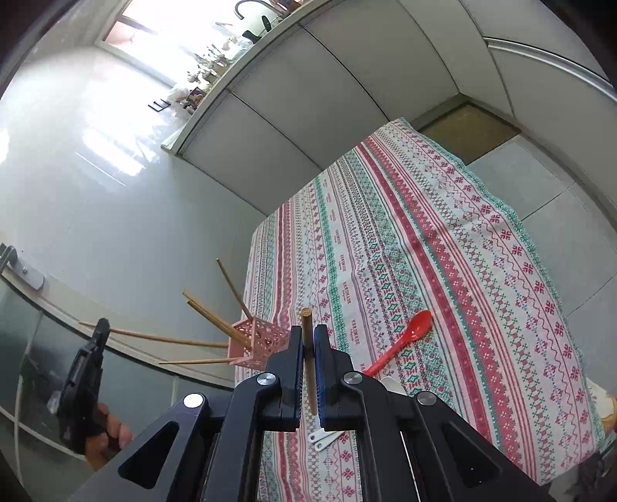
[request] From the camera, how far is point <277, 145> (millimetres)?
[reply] about 968 mm
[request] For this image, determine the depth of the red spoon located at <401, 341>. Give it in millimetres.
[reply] about 289 mm
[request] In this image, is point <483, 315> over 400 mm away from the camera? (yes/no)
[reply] no
